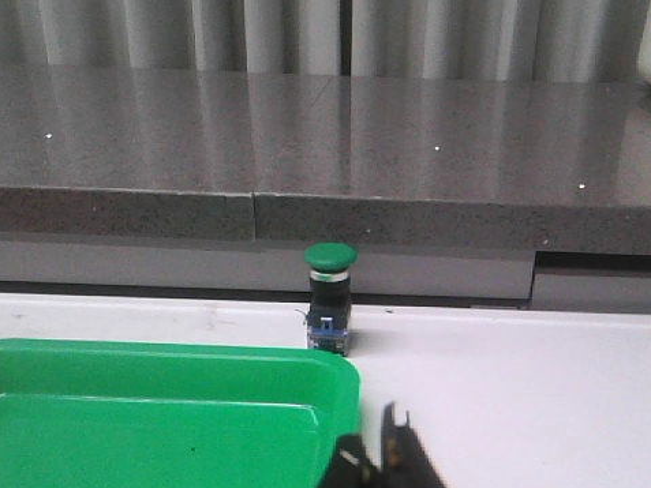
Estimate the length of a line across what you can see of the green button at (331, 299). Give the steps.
Physical size: about 2.9 cm
Edges: (310, 299), (351, 299)
Apparent size = 351 - 310 = 41 px
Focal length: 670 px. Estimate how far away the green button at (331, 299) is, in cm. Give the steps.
Depth = focal length * physical size / apparent size = 670 * 2.9 / 41 = 47.4 cm
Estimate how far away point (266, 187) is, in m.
0.534
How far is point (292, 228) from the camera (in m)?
0.531
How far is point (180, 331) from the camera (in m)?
0.518
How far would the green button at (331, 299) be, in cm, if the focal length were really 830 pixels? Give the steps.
Depth = focal length * physical size / apparent size = 830 * 2.9 / 41 = 58.7 cm
